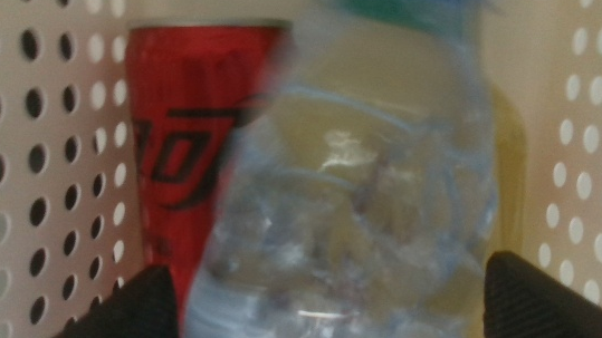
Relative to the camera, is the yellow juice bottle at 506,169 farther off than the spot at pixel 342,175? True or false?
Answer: True.
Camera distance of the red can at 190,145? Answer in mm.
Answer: Around 159 millimeters.
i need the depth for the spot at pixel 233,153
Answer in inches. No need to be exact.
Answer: Around 6 inches.
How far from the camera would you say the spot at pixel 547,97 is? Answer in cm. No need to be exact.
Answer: Around 18 centimeters.
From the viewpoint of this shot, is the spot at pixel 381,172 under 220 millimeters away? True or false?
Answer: True.
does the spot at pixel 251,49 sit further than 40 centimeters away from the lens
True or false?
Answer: False.
